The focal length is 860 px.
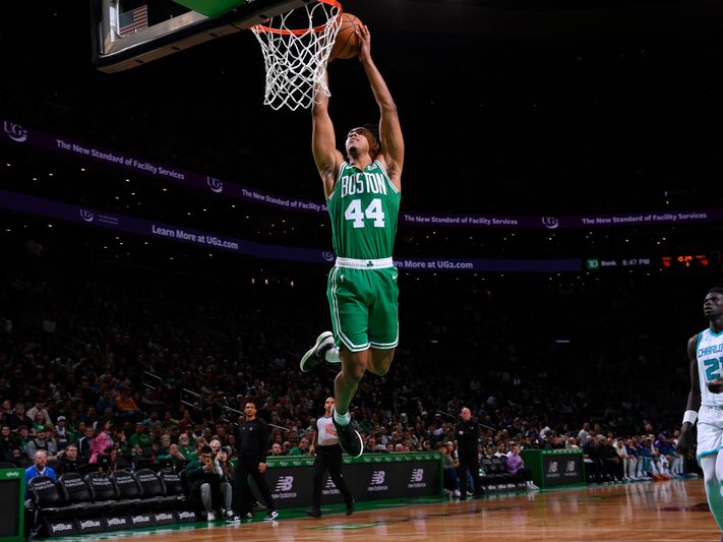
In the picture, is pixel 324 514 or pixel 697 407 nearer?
pixel 697 407

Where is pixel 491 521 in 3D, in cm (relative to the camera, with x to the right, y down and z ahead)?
(162, 311, 1064)

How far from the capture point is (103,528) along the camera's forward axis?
11447mm

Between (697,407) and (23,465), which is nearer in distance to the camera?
(697,407)

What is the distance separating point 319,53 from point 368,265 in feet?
4.89

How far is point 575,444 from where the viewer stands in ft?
75.9

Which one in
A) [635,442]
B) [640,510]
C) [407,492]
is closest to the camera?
[640,510]

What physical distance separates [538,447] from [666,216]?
1694 centimetres

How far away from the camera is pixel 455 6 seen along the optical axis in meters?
28.8

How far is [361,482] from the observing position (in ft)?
51.0

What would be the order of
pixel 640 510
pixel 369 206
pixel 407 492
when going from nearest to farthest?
1. pixel 369 206
2. pixel 640 510
3. pixel 407 492

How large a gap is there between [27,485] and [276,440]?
6067mm

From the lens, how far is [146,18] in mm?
6653

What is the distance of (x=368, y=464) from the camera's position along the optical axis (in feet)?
51.8

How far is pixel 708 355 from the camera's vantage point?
674 centimetres

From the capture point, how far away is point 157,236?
26.5 metres

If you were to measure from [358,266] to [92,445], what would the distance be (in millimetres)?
9844

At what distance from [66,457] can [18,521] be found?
224 centimetres

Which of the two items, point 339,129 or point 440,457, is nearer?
point 440,457

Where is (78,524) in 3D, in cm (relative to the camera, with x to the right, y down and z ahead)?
(-371, 333, 1123)

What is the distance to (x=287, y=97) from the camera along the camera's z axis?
20.7 ft

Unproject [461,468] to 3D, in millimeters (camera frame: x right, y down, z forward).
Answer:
(1930, 3821, 16586)

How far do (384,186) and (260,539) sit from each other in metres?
5.02
